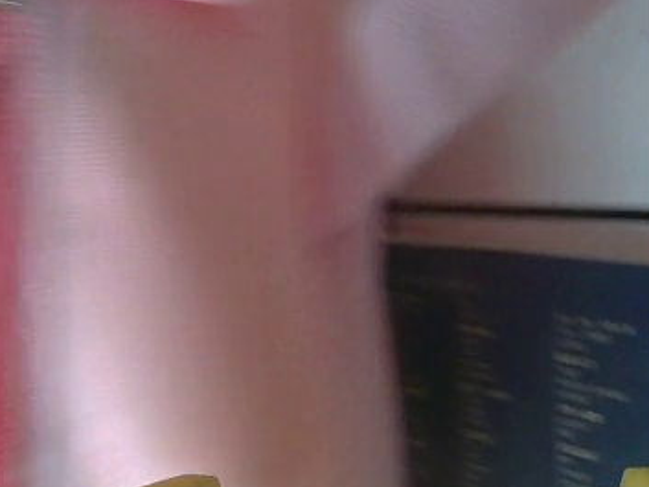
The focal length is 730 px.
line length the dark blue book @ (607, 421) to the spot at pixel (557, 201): 5.7 cm.
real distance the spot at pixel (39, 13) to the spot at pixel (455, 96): 10.6 cm.
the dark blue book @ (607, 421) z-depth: 17.2 cm.
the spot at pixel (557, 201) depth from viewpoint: 18.5 cm.
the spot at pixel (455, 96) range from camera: 20.1 cm.
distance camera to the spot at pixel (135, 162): 17.8 cm.
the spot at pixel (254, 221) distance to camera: 18.5 cm.
